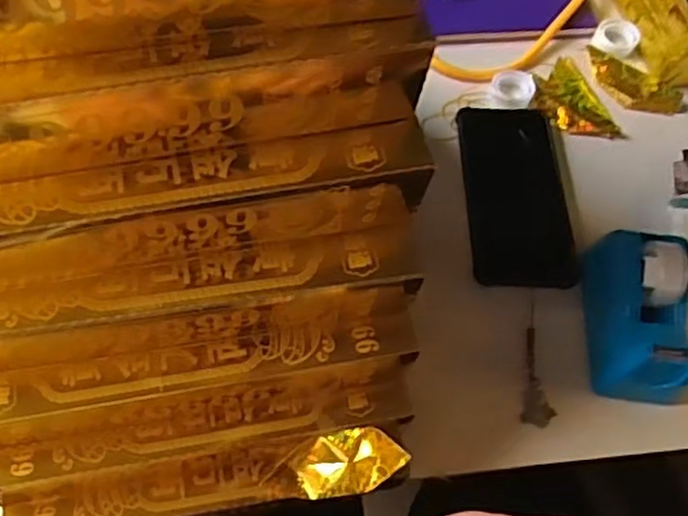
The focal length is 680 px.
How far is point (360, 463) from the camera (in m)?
0.368
